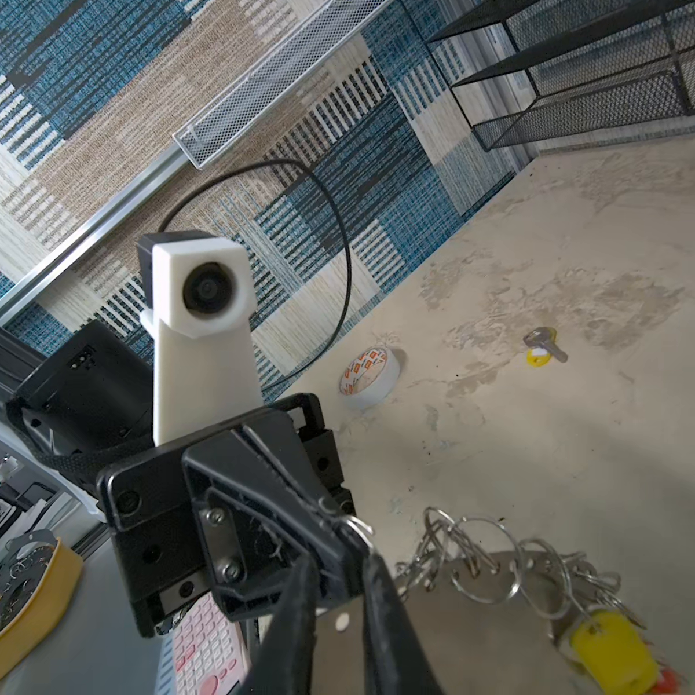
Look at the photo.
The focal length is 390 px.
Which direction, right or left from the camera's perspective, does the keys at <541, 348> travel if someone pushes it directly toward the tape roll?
Left.
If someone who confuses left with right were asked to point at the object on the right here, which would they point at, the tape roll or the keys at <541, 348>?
The tape roll.
